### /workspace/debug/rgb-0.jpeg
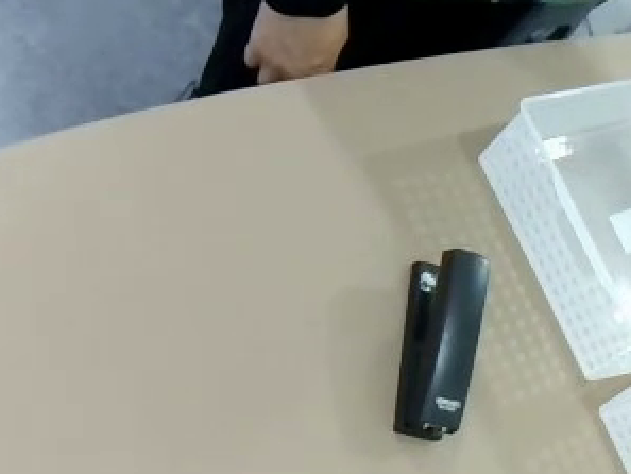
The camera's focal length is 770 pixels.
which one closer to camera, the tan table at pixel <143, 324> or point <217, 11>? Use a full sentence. Comparing how far the tan table at pixel <143, 324> and point <217, 11> are from the camera, the nearer is the tan table at pixel <143, 324>.
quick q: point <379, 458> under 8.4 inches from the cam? no
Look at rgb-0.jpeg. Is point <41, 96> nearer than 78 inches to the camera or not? yes
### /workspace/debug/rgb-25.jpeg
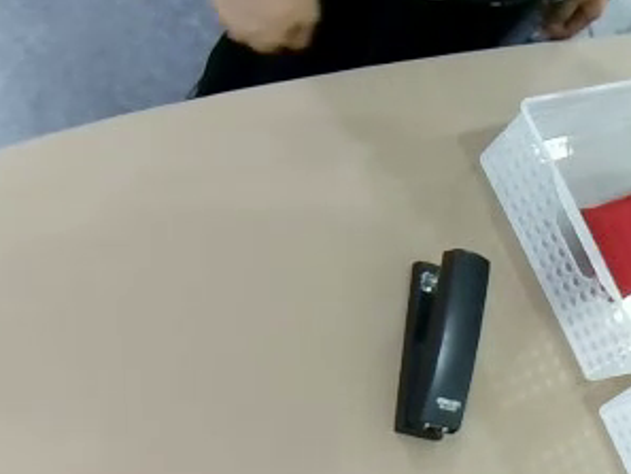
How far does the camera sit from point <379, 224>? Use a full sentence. Measured from the camera, point <379, 224> is 21 inches away.
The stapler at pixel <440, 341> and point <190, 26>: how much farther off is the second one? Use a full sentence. The depth of point <190, 26> exceeds that of the stapler at pixel <440, 341> by 46 inches.
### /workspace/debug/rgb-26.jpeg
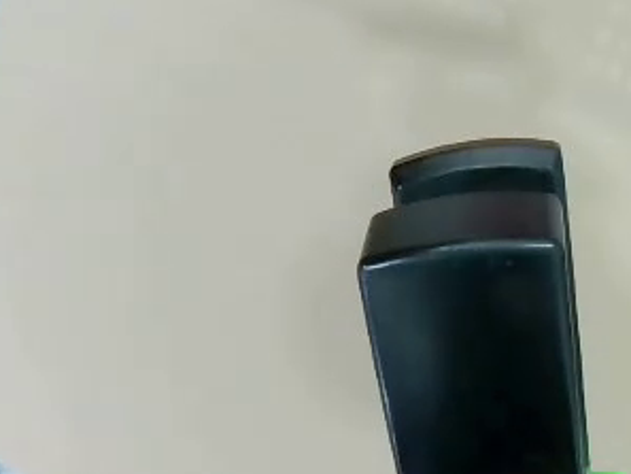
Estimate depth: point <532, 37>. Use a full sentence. In camera coordinates, point <532, 37> has a depth of 13 inches.
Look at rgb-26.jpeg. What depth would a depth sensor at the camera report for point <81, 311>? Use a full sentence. The camera's distance to point <81, 311> comes out to 17 inches.
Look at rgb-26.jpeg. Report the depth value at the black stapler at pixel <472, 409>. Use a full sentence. The black stapler at pixel <472, 409> is at a depth of 4 inches.
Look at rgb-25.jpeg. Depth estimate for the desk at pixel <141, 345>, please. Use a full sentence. The desk at pixel <141, 345> has a depth from the camera of 17 inches.
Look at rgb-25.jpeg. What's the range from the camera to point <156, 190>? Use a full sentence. From the lens, point <156, 190> is about 18 inches away.
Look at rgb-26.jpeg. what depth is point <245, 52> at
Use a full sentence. The distance between the lens and point <245, 52> is 15 inches.
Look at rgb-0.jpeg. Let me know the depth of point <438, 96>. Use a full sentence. Measured from the camera, point <438, 96> is 23 inches away.
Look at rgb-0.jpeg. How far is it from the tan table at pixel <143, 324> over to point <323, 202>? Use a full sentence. The real-world distance between the tan table at pixel <143, 324> and point <323, 202> is approximately 6 inches.
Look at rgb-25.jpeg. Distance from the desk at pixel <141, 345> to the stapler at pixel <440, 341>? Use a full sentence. From the stapler at pixel <440, 341> to the desk at pixel <141, 345> it is 7 inches.
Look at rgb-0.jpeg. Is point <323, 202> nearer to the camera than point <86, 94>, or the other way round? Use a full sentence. Of point <86, 94> and point <323, 202>, the shallower in depth is point <323, 202>.
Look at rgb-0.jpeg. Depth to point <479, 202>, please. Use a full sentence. In camera coordinates, point <479, 202> has a depth of 22 inches.
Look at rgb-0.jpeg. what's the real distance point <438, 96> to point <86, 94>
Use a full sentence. Measured in 3D, the distance from point <438, 96> to point <86, 94> is 42 inches.
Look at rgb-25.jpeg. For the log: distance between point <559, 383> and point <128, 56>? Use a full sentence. Point <128, 56> lies at a distance from point <559, 383> of about 49 inches.
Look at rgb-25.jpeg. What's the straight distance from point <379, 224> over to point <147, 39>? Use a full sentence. The segment joining point <379, 224> and point <147, 39> has a length of 47 inches.
